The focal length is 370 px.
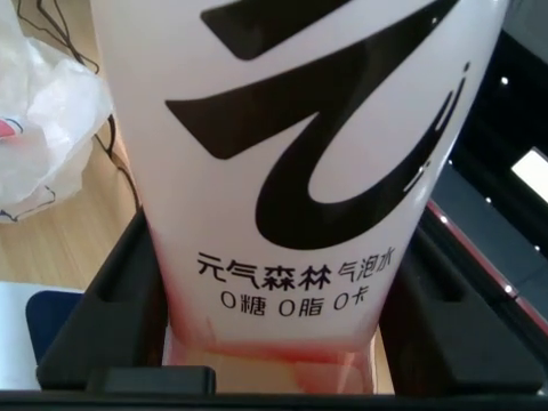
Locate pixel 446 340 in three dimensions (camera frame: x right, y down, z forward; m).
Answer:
(0.033, 0.026, 0.074)

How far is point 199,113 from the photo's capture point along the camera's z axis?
5.2cm

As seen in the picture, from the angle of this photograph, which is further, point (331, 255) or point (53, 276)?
point (53, 276)

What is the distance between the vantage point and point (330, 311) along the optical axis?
7.8 cm

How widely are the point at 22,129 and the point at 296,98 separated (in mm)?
193

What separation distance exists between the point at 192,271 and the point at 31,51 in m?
0.325

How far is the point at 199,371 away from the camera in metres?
0.064

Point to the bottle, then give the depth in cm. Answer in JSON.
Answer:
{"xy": [299, 148], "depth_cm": 5.4}

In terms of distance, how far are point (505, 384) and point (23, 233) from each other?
0.248m

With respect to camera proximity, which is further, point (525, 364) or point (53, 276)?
point (53, 276)

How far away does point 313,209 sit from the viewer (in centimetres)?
6.1

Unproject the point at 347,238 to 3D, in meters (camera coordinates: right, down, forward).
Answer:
(0.013, 0.006, 0.066)

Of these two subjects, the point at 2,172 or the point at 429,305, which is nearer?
the point at 429,305

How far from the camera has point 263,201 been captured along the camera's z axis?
5.9 centimetres

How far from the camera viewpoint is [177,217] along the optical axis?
6.5 centimetres

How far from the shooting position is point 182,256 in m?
0.072

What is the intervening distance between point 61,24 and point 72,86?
513mm

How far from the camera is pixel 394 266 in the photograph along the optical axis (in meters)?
0.081
